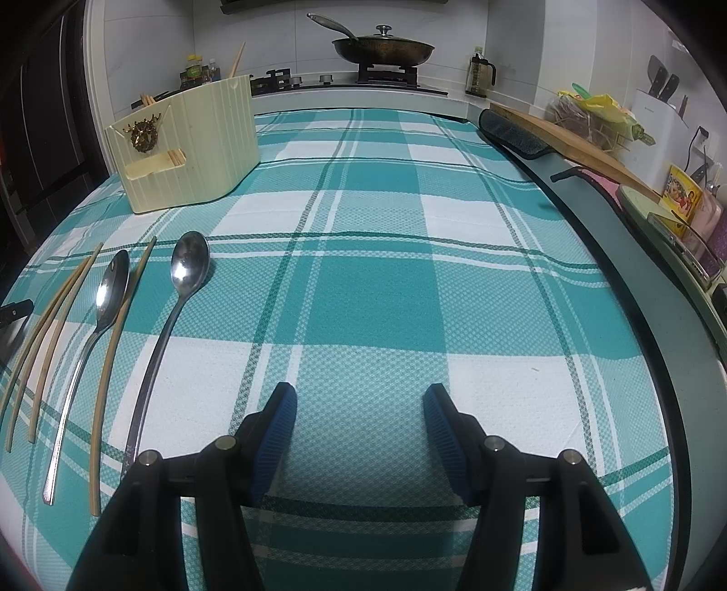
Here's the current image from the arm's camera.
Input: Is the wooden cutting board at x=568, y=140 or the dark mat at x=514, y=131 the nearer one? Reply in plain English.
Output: The wooden cutting board, it seems.
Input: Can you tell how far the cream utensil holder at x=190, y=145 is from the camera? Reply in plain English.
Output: Depth: 19.1 centimetres.
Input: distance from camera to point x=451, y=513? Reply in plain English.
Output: Approximately 8.8 centimetres.
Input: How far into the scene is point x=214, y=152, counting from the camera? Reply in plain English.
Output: Roughly 21.2 centimetres.
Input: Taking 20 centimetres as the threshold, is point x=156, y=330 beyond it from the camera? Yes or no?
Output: No
